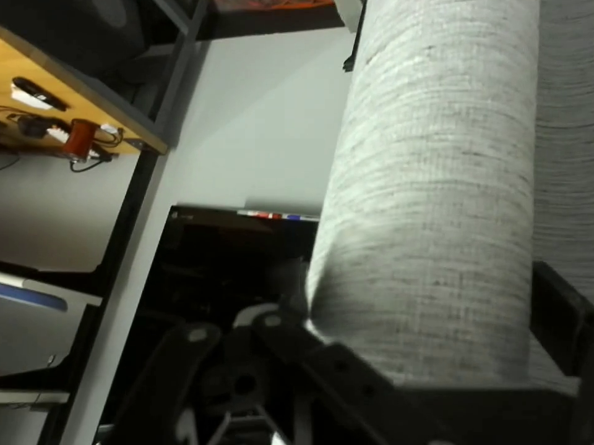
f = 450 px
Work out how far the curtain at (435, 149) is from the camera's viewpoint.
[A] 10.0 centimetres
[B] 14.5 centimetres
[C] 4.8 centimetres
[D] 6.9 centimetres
B
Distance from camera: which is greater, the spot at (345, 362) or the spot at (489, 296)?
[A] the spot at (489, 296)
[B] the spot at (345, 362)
A
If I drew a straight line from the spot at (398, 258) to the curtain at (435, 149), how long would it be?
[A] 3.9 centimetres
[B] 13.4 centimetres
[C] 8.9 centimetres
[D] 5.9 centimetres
A
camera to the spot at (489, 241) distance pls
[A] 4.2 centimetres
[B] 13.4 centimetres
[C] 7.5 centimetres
B
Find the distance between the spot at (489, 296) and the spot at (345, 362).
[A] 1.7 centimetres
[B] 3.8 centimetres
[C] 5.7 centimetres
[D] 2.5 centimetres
C
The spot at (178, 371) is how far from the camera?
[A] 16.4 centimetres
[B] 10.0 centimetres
B
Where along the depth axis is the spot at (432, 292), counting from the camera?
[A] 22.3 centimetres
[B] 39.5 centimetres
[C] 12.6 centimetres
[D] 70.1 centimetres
C
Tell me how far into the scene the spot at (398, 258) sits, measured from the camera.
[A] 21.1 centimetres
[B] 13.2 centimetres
B
